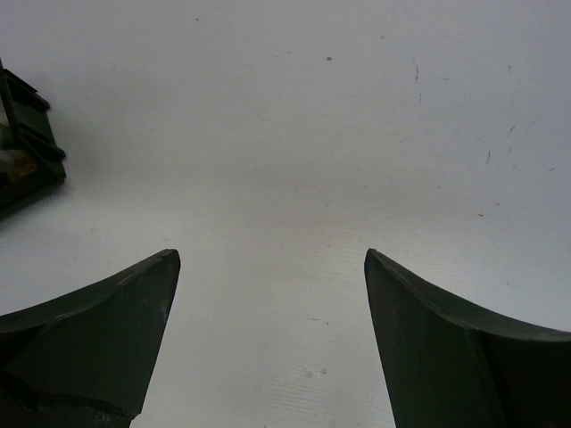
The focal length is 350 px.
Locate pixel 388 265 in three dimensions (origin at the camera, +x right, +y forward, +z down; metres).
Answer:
(0.036, 0.123, 0.016)

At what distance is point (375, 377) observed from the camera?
351 mm

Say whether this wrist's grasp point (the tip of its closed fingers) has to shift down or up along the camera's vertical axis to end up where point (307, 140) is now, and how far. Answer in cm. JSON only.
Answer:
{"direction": "up", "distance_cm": 11.3}

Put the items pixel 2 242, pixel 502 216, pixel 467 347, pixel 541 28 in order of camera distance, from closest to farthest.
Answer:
pixel 467 347, pixel 502 216, pixel 541 28, pixel 2 242

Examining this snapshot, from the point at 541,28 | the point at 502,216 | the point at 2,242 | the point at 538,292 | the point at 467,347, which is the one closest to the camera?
the point at 467,347

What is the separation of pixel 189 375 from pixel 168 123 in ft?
1.037

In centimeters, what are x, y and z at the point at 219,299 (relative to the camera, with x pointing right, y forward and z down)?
(-7.5, 39.6, 9.0)

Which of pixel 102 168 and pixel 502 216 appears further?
pixel 102 168

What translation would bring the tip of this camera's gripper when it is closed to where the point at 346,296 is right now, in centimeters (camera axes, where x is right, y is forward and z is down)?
(7.2, 22.6, 6.6)

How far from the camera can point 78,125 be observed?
489 mm

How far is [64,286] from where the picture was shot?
43.0 centimetres

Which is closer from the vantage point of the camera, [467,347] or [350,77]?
[467,347]

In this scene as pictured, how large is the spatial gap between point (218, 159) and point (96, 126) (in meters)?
0.191

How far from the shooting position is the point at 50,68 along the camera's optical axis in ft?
1.721

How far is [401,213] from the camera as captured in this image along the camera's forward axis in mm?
388

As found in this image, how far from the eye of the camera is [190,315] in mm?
396

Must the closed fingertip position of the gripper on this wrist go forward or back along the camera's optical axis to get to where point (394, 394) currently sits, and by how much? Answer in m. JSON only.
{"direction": "back", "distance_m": 0.036}

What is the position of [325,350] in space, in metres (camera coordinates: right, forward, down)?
(0.041, 0.365, 0.138)

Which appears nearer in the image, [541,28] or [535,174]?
[535,174]

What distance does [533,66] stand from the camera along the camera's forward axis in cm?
40.7

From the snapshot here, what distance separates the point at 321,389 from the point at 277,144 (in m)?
0.283

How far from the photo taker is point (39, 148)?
0.432m

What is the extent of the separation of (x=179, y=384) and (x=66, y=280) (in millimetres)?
197

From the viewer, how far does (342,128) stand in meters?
0.425

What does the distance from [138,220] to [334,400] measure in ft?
1.011

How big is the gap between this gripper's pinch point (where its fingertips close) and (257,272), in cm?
25.3

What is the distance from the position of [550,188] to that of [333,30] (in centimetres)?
32.4
